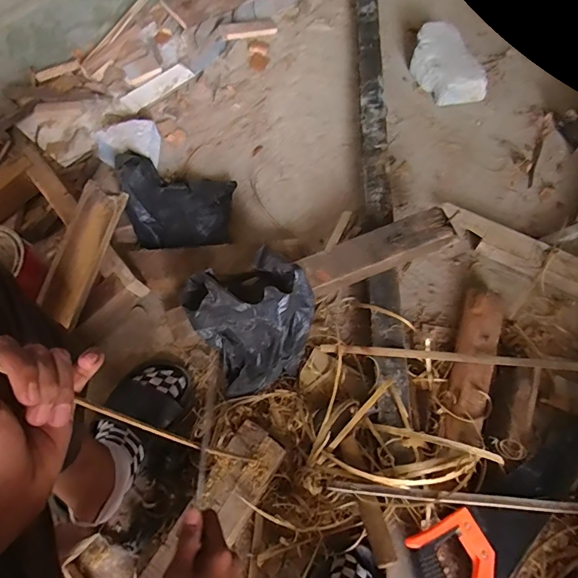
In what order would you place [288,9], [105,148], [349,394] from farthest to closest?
[288,9]
[105,148]
[349,394]

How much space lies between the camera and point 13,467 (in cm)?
25.2

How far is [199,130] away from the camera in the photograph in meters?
0.959

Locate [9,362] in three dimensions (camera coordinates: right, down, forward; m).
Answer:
(-0.172, 0.045, 0.260)

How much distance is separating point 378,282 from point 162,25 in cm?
90.0

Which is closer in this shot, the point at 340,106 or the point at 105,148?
the point at 105,148

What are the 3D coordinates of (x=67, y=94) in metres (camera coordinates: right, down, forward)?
(-0.515, -0.454, 0.980)

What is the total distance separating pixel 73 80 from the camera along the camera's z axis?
98.7 centimetres

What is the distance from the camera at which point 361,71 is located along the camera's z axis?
0.981 metres

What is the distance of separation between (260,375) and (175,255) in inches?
11.83

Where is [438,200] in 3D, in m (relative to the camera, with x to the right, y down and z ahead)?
(0.315, -0.187, 0.885)

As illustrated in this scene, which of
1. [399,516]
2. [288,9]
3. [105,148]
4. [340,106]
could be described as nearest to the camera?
[399,516]

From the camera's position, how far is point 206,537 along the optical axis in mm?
442

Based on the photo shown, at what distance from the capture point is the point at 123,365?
0.754 meters

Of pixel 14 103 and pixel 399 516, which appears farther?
pixel 14 103

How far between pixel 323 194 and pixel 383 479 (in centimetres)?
56.3

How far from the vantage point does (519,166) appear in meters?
0.902

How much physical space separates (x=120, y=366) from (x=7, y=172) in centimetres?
41.4

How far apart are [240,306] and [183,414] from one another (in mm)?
234

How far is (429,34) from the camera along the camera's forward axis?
0.990 m

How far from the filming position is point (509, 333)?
751 mm

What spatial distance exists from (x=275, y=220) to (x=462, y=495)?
0.575 metres

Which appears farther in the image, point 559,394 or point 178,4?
point 178,4
